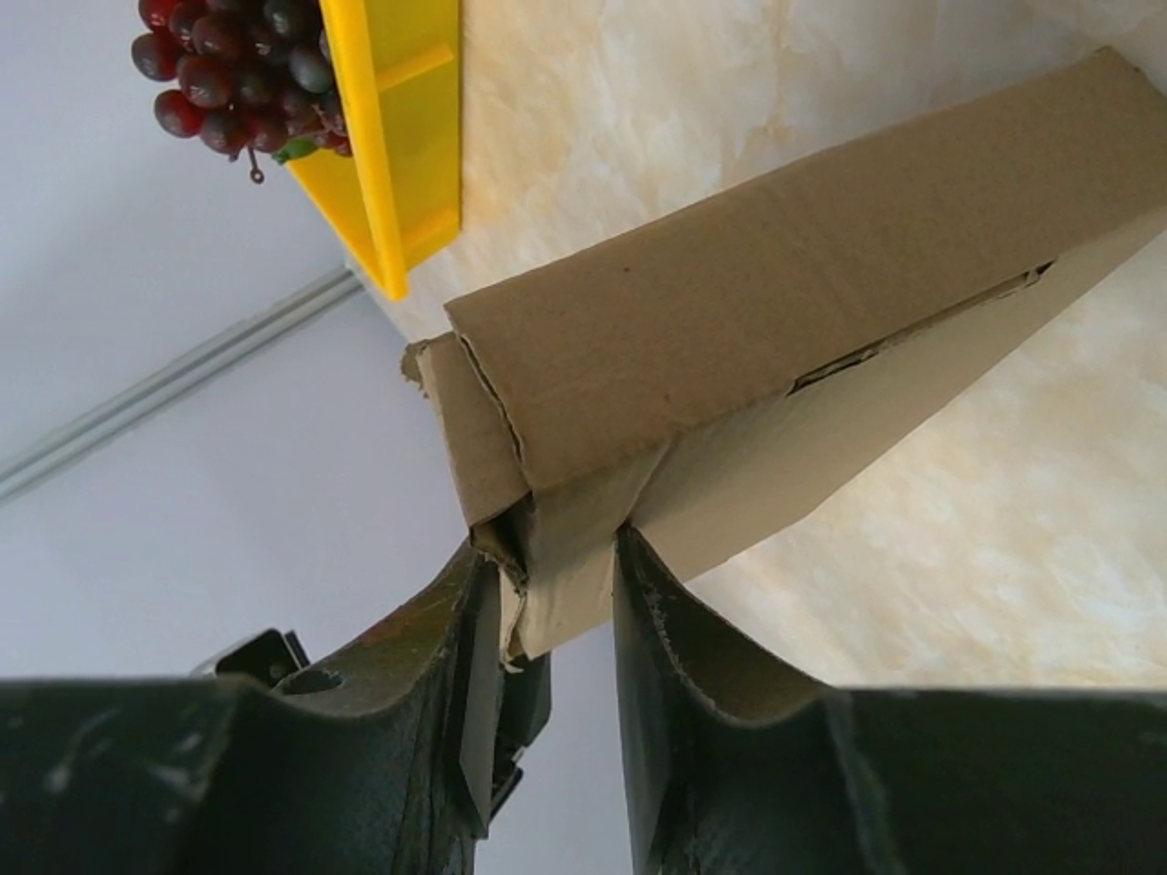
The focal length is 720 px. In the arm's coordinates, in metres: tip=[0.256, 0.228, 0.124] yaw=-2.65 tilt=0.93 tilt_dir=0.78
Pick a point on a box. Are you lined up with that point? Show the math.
Box: pixel (766, 310)
Going straight down, the gripper lands at: (936, 271)
Gap right in the picture ≈ 0.008 m (as if seen from straight overhead; perspective puts the point's pixel left of the landing spot)
Gap up in the picture ≈ 0.062 m (as if seen from straight overhead; perspective puts the point's pixel below the landing spot)
Picture right, in the arm's axes = (cos(yaw), sin(yaw)) = (cos(-2.65), sin(-2.65)) = (-0.882, -0.472)
Picture up, in the arm's axes = (-sin(yaw), cos(yaw)) = (0.472, -0.882)
Move = gap right × picture right + gap up × picture up = 0.008 × (-0.882, -0.472) + 0.062 × (0.472, -0.882) = (0.022, -0.058) m
Target = tip + move = (0.256, 0.228) + (0.022, -0.058) = (0.278, 0.170) m
Distance to move = √(0.022² + (-0.058)²) = 0.062 m
Lined up (within 0.02 m)? 0.062 ≥ 0.02, so no
